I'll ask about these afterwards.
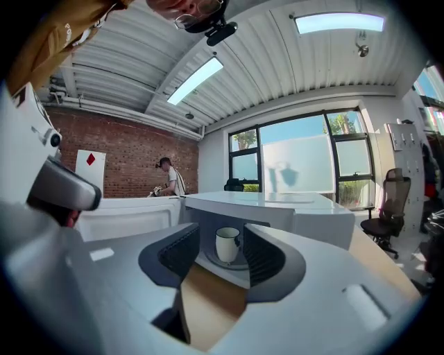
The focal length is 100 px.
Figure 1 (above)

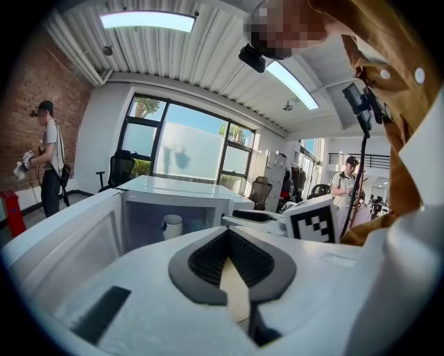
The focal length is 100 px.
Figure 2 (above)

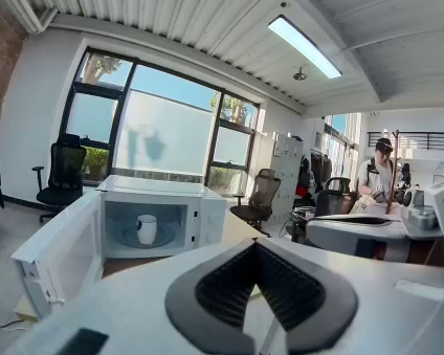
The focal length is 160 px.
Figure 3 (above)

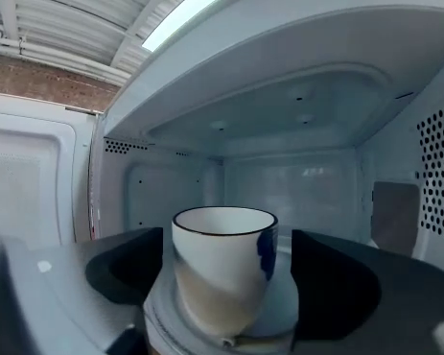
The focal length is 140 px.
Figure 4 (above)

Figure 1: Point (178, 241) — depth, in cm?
6.5
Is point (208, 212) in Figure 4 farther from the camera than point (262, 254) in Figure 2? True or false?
true
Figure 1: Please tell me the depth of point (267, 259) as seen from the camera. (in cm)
5.6
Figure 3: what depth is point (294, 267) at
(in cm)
7.1
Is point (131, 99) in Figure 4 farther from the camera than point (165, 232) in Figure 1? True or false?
true
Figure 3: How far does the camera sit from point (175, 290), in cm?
6.1
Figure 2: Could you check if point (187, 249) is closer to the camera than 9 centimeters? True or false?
true
